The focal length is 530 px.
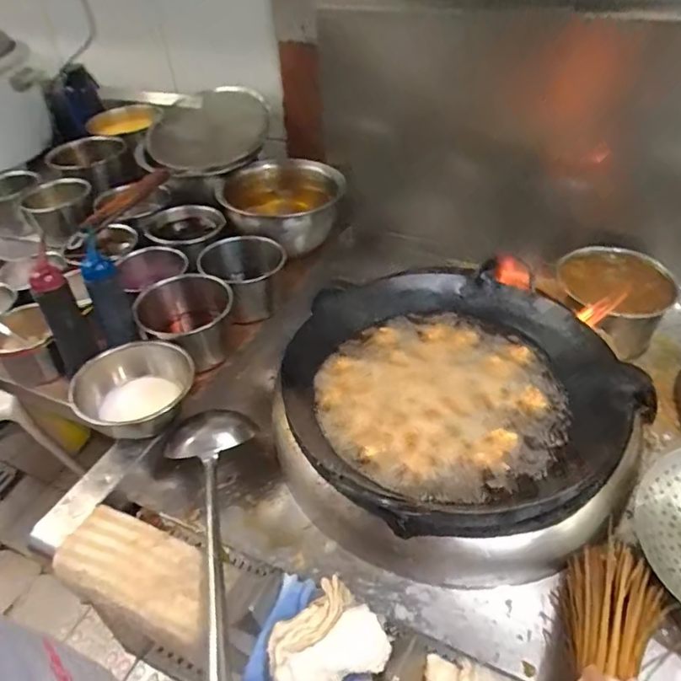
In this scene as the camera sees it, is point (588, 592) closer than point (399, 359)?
Yes

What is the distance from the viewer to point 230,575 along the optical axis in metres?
0.625

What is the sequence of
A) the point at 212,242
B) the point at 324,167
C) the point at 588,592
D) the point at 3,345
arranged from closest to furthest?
the point at 588,592, the point at 3,345, the point at 212,242, the point at 324,167

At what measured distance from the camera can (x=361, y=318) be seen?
0.866 meters

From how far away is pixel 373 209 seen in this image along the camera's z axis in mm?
1252

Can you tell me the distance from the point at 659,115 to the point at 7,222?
1.317 m

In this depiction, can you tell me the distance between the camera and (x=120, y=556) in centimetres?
63.8

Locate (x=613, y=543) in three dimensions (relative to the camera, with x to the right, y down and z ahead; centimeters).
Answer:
(33.1, 24.5, 64.0)

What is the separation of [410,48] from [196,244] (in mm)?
552

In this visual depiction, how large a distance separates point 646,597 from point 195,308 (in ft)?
2.572

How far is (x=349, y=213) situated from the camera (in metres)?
1.245

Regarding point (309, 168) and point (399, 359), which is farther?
point (309, 168)

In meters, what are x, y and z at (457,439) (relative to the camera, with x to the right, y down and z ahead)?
(0.152, 0.129, 0.687)

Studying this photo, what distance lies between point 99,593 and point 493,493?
1.571 feet

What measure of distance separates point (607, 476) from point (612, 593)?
14.7 centimetres

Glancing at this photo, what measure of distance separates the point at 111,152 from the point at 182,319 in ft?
1.506

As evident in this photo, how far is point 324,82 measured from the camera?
0.986 m

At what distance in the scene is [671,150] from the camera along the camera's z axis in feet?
3.198

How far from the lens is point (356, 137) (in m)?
1.121

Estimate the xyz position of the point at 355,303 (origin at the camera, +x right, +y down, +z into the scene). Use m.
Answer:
(0.024, -0.060, 0.862)

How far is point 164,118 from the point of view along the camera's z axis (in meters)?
1.315

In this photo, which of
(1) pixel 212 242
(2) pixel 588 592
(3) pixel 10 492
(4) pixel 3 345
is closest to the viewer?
(2) pixel 588 592

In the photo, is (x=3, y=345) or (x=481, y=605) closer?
(x=481, y=605)
